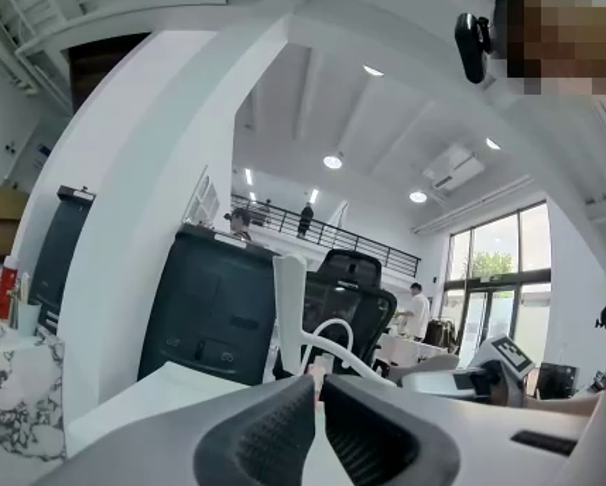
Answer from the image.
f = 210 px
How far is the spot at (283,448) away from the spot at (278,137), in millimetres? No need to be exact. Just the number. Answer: 7060
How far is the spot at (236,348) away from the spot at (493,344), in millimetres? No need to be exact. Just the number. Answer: 814
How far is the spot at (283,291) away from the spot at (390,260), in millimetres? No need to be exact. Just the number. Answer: 6852
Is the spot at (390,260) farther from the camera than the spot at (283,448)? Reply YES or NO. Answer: YES
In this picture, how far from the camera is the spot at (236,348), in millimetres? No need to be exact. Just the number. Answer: 758
